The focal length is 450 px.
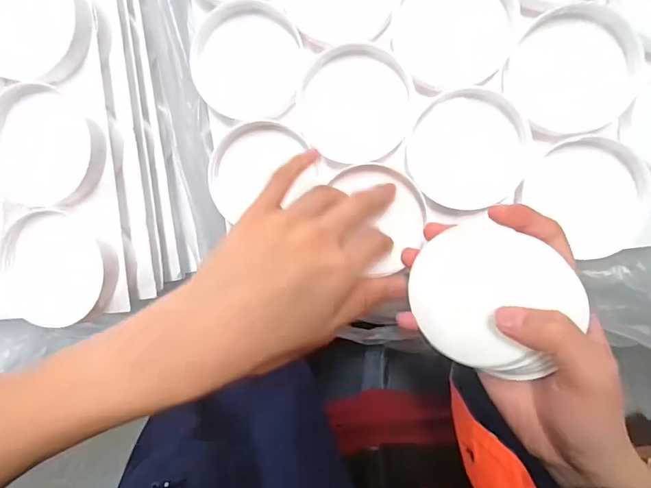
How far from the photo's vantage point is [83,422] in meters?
0.22

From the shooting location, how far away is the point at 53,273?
304 mm

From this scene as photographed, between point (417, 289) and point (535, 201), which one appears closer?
point (417, 289)

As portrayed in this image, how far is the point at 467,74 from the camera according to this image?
308 millimetres

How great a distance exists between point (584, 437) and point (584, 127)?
0.19 meters

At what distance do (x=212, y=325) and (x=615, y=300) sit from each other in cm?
28.6

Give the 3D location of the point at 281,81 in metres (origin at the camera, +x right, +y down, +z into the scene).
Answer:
(-0.032, -0.116, 0.322)

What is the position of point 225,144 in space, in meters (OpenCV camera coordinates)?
(-0.070, -0.070, 0.318)

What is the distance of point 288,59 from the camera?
319 mm

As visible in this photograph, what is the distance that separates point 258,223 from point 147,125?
16.2 centimetres

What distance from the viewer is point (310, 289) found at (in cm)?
23.3

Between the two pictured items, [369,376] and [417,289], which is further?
[369,376]

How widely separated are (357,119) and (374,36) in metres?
0.06

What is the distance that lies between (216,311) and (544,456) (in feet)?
0.64

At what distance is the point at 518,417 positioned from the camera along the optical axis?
0.26 m

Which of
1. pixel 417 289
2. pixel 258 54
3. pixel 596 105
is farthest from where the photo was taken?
pixel 258 54

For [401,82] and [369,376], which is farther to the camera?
[369,376]

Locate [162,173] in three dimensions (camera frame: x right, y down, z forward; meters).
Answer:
(-0.129, -0.056, 0.356)

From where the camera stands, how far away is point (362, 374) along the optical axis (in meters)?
0.40

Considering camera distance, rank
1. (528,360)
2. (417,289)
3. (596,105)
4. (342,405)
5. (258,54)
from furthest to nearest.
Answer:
(342,405), (258,54), (596,105), (417,289), (528,360)

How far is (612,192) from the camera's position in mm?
292

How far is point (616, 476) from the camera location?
0.23m

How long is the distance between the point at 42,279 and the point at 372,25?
0.928 ft
